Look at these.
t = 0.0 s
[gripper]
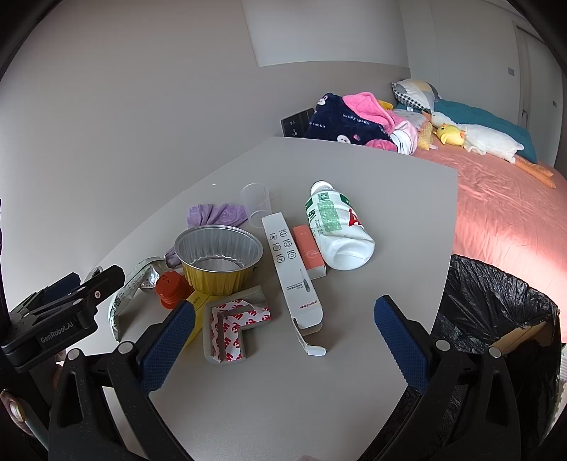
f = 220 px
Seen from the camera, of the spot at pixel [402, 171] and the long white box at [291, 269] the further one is the spot at pixel [402, 171].
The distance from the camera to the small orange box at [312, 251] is 22.4 cm.
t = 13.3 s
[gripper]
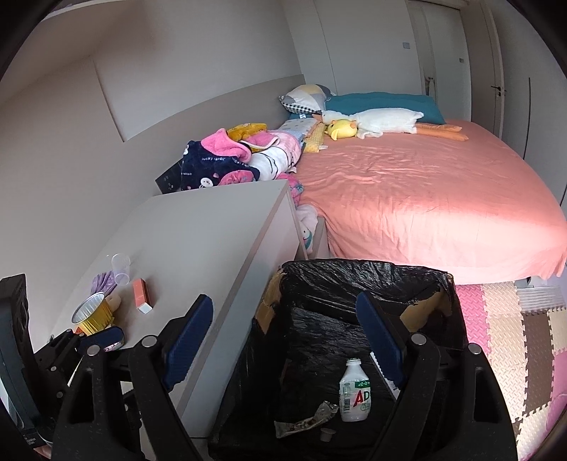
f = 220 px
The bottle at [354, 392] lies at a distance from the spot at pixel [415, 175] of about 91.8 cm.
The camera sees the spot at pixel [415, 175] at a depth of 85.0 cm.
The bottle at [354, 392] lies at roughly 33.3 cm from the camera.
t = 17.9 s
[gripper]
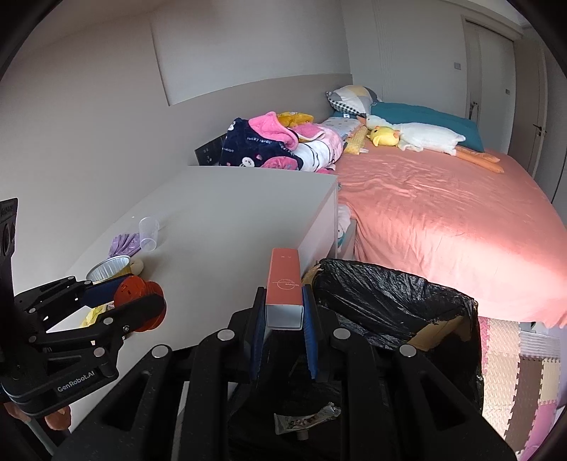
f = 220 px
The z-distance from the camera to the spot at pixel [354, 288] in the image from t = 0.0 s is 20.4 cm.
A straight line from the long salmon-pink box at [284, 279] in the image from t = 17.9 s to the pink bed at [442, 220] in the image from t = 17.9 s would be 85.1 cm long.
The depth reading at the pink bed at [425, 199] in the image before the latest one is 72.6 cm.
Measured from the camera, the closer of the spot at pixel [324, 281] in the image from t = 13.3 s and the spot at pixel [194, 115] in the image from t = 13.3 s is the spot at pixel [324, 281] in the image from t = 13.3 s.
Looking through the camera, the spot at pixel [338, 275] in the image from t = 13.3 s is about 37.3 cm away.
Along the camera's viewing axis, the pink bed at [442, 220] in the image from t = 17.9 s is 69.3 cm out.
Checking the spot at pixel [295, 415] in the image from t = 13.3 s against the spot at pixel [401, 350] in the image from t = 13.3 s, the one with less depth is the spot at pixel [401, 350] in the image from t = 13.3 s.
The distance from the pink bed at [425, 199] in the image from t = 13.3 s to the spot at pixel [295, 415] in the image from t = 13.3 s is 84.5 cm.
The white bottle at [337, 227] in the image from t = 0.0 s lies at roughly 21.5 cm from the camera.
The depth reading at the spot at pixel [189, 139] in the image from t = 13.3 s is 76.7 cm.
